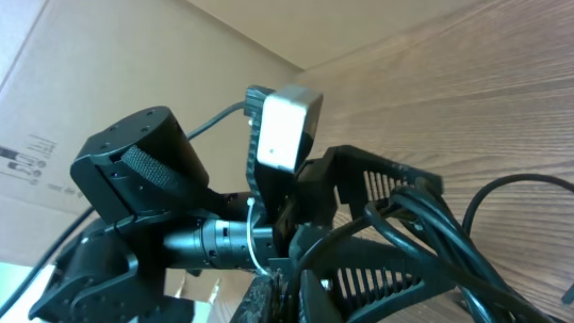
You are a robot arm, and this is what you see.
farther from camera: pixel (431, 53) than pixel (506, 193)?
Yes.
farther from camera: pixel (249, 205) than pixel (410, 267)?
Yes.
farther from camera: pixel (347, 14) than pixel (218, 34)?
No.
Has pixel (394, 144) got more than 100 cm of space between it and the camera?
No.
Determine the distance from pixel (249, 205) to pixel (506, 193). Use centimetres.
31.8
